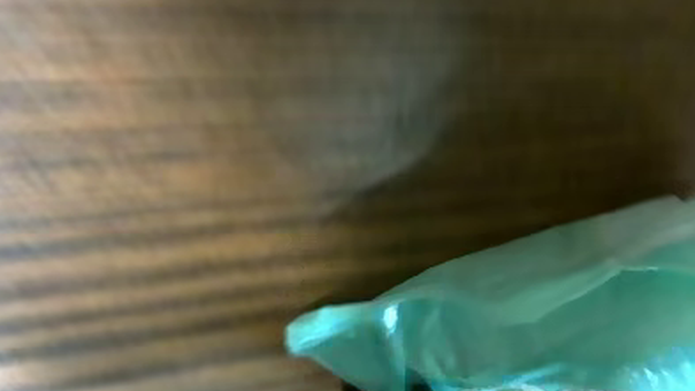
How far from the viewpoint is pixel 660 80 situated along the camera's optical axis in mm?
71

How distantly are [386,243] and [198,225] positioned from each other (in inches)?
0.94

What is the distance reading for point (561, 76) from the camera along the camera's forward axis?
0.066 metres

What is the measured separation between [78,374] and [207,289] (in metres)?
0.020

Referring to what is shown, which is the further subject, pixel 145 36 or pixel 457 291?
pixel 457 291

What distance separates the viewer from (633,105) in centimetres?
7.2

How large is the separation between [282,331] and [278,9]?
1.75 inches

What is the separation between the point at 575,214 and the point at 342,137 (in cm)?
4.1

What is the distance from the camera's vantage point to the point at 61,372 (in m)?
0.071

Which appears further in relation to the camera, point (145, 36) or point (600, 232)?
point (600, 232)

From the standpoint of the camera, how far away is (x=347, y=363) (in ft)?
0.271

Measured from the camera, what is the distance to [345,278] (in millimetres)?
76

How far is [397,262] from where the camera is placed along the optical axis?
77 millimetres

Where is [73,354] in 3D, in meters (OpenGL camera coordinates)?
(-0.032, -0.019, -0.070)

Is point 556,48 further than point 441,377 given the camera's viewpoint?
No

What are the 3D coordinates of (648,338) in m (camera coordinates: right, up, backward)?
(0.044, -0.021, -0.081)

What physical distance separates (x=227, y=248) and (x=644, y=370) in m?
0.064

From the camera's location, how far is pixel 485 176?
0.072 m

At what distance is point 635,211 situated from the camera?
0.277ft

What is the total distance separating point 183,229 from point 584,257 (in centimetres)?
5.5

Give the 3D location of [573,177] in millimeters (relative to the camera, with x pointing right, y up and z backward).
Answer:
(31, 2, -77)
